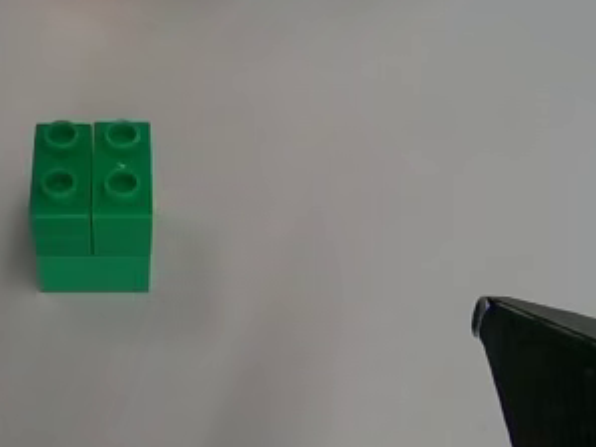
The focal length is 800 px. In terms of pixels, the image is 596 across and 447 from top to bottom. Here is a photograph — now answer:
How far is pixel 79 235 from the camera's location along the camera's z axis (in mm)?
191

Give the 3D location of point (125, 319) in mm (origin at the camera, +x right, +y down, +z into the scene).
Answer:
(-47, 26, 211)

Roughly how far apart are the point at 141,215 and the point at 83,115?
7.7 centimetres

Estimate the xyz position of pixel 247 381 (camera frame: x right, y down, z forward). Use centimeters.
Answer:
(-1.3, 4.2, 20.8)

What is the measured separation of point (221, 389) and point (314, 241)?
0.182ft

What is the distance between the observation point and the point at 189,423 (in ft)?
0.647

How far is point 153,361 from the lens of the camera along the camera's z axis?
8.09 inches

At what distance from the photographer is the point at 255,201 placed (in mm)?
242

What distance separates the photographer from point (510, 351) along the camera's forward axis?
98 millimetres

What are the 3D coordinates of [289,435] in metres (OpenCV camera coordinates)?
(-0.002, 0.054, 0.201)

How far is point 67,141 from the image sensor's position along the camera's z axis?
19.7 cm

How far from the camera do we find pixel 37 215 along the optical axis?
0.184 meters

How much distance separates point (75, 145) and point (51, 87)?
73 mm

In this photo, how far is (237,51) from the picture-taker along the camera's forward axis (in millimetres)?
278

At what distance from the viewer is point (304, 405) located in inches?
8.12
